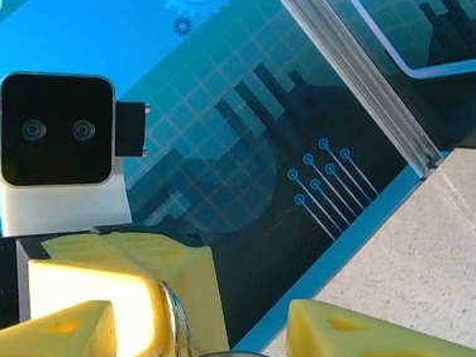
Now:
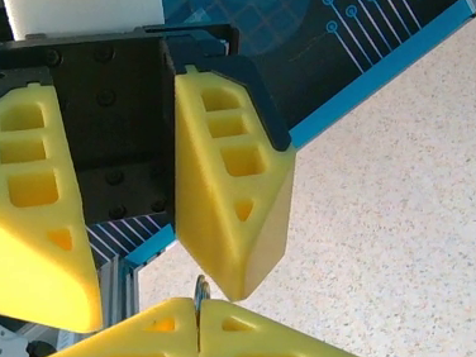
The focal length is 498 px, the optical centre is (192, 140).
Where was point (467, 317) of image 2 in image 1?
out of view
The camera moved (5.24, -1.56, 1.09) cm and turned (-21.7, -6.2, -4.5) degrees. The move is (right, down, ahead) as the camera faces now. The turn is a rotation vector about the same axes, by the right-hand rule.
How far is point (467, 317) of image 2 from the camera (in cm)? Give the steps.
Match in image 1: out of view, so can't triangulate
Depth: about 40.3 cm
